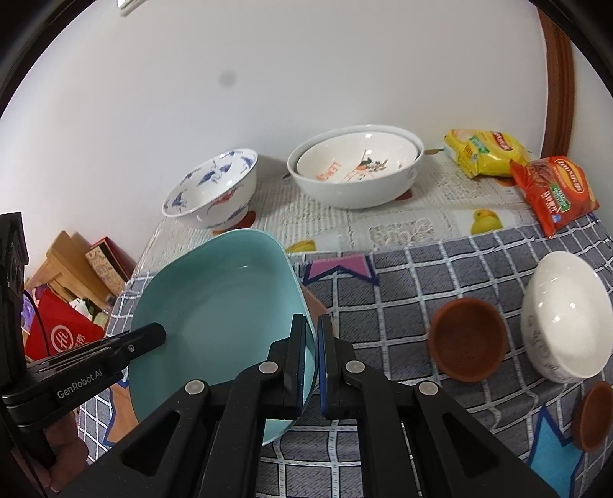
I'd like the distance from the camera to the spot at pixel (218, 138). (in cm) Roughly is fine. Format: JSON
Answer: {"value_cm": 38}
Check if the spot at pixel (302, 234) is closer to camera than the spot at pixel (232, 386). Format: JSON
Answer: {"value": false}
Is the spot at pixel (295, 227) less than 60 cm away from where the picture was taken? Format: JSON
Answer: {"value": true}
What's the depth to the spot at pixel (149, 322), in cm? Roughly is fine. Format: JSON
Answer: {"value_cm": 16}
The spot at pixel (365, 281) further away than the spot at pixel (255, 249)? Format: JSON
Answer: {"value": true}
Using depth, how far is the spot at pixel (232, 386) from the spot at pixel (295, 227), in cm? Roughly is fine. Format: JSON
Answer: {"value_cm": 28}
